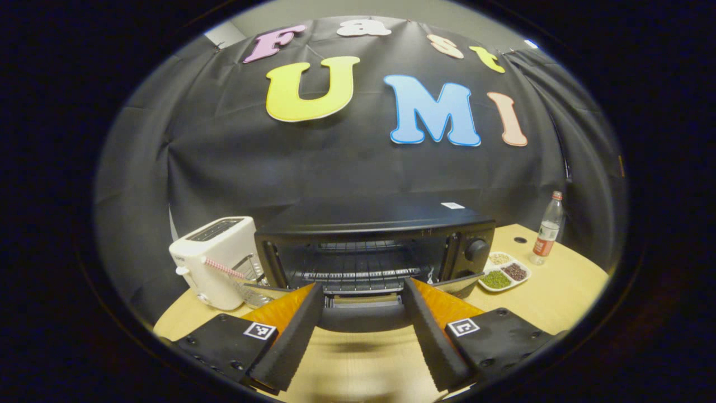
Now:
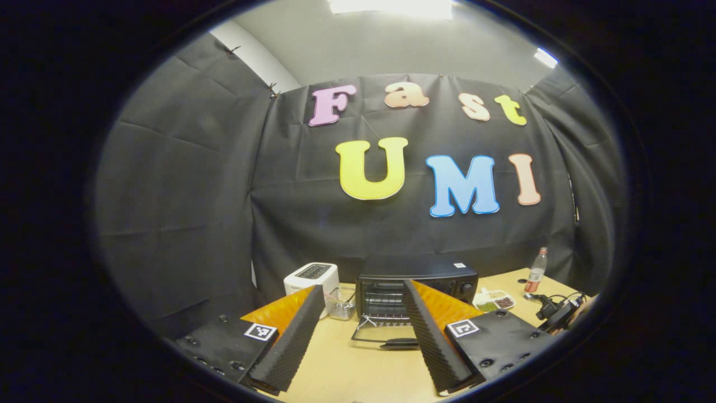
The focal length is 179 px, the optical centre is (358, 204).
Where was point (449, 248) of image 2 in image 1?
[420, 186]
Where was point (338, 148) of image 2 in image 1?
[269, 73]
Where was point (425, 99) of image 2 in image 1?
[387, 31]
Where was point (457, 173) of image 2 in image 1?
[425, 95]
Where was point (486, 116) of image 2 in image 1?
[460, 55]
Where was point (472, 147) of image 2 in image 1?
[443, 75]
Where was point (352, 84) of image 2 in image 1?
[303, 24]
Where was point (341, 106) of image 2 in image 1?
[284, 41]
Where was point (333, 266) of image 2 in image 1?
[246, 220]
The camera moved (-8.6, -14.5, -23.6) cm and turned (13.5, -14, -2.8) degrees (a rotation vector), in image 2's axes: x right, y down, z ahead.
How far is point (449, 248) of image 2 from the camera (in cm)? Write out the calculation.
Match in image 1: (420, 186)
Lens distortion: too large to triangulate
Estimated depth ≈ 72.2 cm
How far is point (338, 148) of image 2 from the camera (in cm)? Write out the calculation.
Match in image 1: (269, 73)
Lens distortion: too large to triangulate
Estimated depth ≈ 89.1 cm
